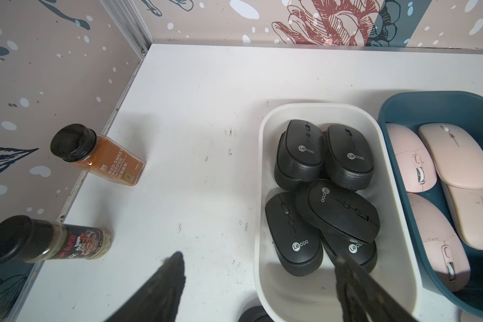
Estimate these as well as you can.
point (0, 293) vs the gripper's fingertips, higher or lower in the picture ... Lower.
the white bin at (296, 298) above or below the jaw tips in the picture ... Below.
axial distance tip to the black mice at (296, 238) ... 9.6 centimeters.
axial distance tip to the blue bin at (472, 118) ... 19.7 centimeters.
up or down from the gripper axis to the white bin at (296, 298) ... Down.
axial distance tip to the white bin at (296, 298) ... 6.2 centimeters.
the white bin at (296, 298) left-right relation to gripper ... Right.
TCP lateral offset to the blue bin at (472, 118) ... Right 31.5 centimeters.
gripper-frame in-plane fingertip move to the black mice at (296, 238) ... Right 4.7 centimeters, down 9.8 centimeters.
